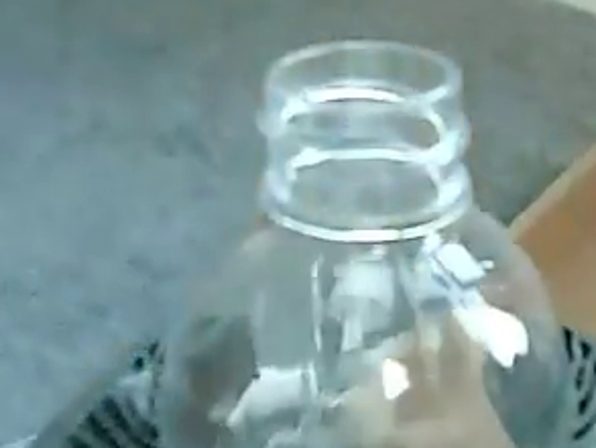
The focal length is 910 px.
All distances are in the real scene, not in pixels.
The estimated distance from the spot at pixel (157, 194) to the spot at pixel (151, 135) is 37 millimetres.
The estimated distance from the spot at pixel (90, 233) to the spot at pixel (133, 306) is 41 millimetres.
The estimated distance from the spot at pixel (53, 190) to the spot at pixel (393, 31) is 176 millimetres.
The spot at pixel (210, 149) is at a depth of 386 millimetres.
